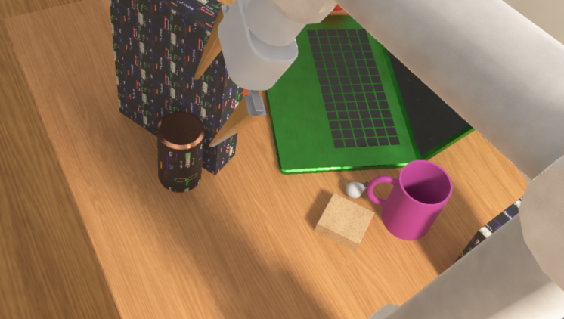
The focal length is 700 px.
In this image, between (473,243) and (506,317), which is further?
(473,243)

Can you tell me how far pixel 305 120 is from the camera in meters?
1.159

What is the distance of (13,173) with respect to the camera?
1.972 metres

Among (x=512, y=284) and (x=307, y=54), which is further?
(x=307, y=54)

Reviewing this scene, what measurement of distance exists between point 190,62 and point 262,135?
10.08 inches

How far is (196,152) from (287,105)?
0.240 metres

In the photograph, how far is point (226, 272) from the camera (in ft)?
3.276

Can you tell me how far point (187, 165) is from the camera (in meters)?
1.002

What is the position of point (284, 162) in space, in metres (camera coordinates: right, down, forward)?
(0.004, 0.004, 1.106)

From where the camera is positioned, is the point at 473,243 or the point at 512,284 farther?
the point at 473,243

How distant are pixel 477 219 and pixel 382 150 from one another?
186 mm

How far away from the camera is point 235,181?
1.088 meters

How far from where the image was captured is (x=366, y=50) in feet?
4.162

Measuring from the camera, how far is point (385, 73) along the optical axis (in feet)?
4.079

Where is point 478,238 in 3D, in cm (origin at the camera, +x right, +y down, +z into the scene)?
(25.8, 10.4, 92.2)

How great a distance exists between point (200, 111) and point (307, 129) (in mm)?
225

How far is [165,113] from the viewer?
1050mm

